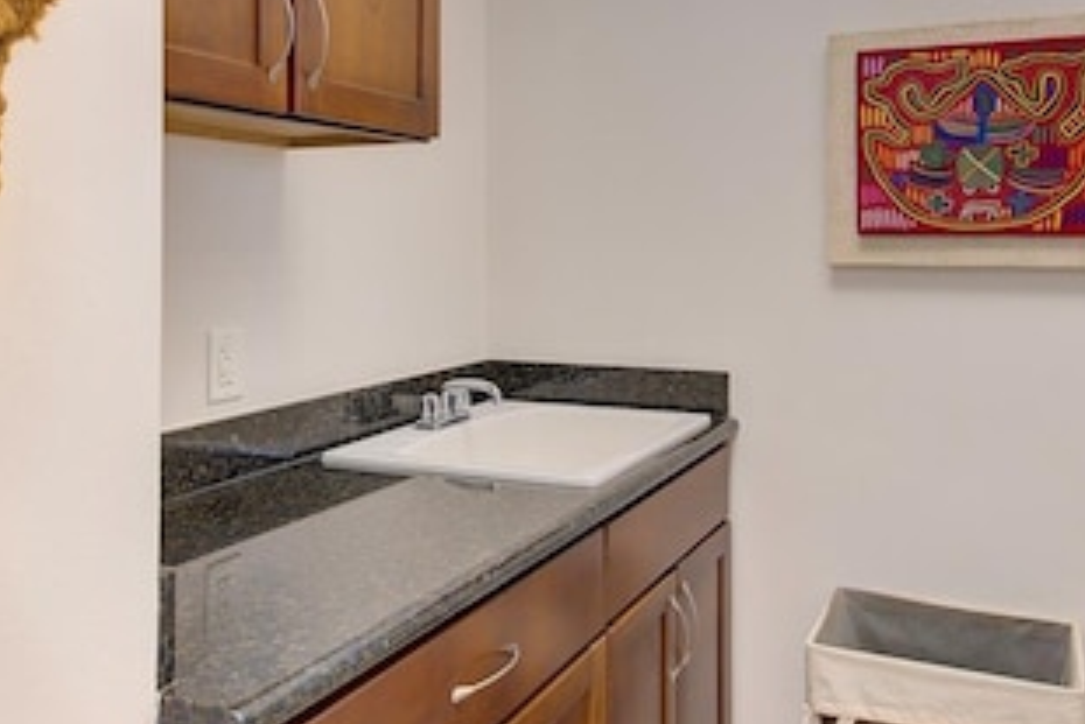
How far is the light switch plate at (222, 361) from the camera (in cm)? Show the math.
Endpoints: (225, 327), (225, 402)
Physical span ≈ 12.9 cm
Apparent span = 402 − 327 = 75 px
Focal length ≈ 990 px
Distance = focal length × physical span ÷ apparent span = 990 × 12.9 ÷ 75 = 170.3 cm
